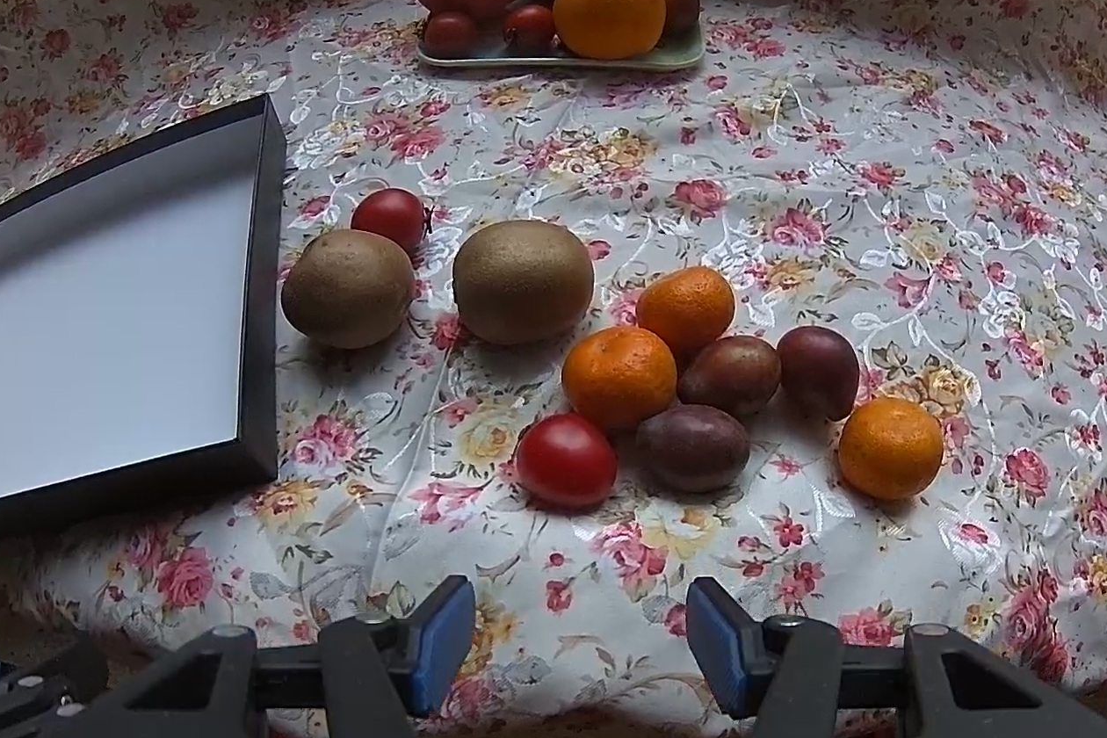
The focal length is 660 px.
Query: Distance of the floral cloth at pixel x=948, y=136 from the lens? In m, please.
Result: Estimated at 0.347 meters.
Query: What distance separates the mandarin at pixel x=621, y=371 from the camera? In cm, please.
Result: The mandarin at pixel x=621, y=371 sits about 23.6 centimeters away.
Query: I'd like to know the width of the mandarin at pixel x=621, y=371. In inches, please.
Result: Looks like 1.6 inches.
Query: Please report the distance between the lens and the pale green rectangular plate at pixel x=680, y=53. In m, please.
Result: Looks like 0.367 meters.
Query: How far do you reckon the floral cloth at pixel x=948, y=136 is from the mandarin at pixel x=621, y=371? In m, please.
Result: About 0.298 meters apart.
